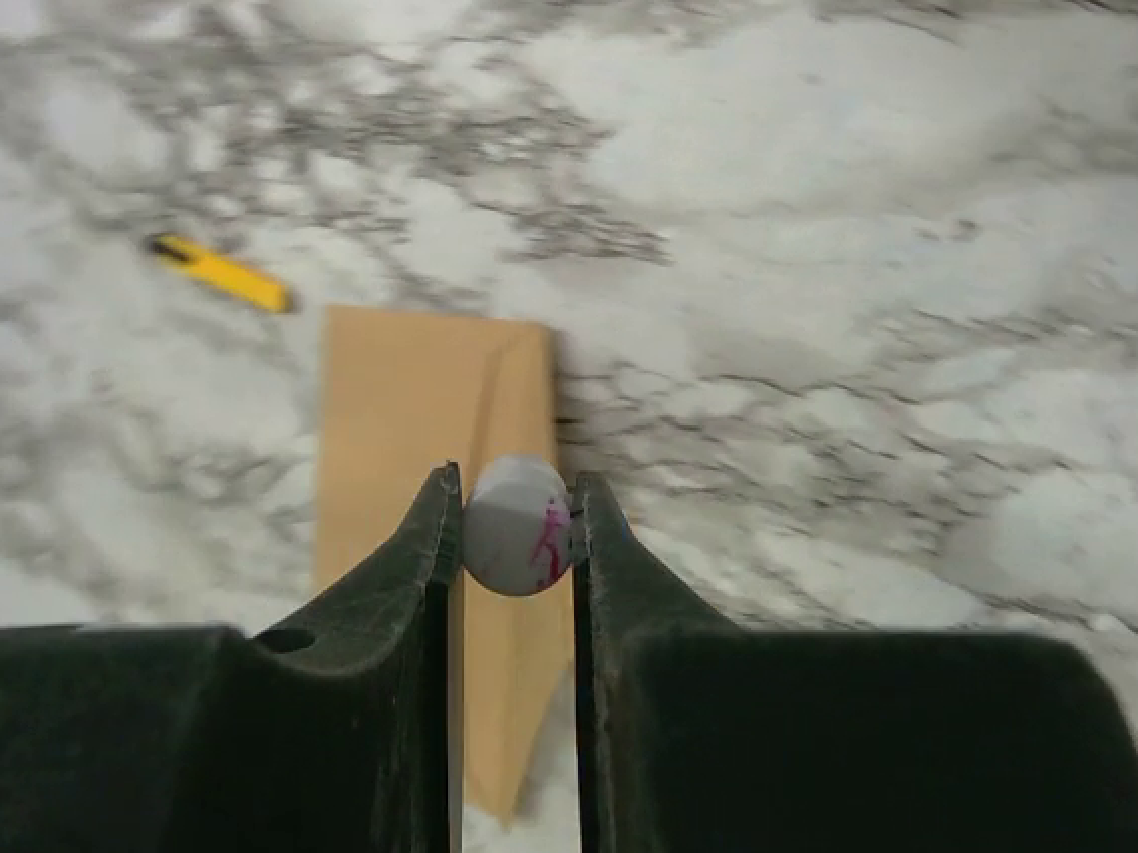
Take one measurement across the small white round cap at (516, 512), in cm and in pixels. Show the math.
Physical size: about 2.5 cm
Opposite edges: (516, 456), (516, 595)
Apparent size = 595 - 456 = 139 px
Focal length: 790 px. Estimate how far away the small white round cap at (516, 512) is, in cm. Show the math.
Distance from the camera = focal length * physical size / apparent size = 790 * 2.5 / 139 = 14.2 cm
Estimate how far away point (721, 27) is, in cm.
29.2
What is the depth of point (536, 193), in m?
0.328
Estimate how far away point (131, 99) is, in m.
0.432
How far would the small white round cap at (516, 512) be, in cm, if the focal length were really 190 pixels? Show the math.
Distance from the camera = focal length * physical size / apparent size = 190 * 2.5 / 139 = 3.4 cm
